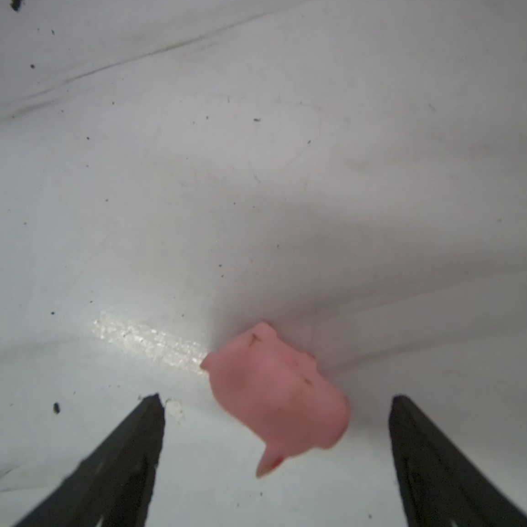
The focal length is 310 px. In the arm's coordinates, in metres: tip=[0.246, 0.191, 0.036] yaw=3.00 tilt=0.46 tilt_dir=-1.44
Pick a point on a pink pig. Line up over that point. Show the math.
Pink pig: pixel (271, 388)
Spot straight below the gripper: (270, 412)
Offset right in the image ≈ 0.001 m
Offset up in the image ≈ 0.008 m
Image right, in the arm's axes = (cos(yaw), sin(yaw)) = (cos(3.00), sin(3.00)) = (-0.990, 0.141)
Image up, in the arm's axes = (-sin(yaw), cos(yaw)) = (-0.141, -0.990)
Move = offset right * image right + offset up * image up = 0.001 * (-0.990, 0.141) + 0.008 * (-0.141, -0.990) = (-0.002, -0.008) m
Goal = tip + move = (0.246, 0.191) + (-0.002, -0.008) = (0.244, 0.183) m
Distance to move = sqrt((-0.002)^2 + (-0.008)^2) = 0.008 m
Lined up to begin with (within 0.02 m)? 0.008 < 0.02, so yes
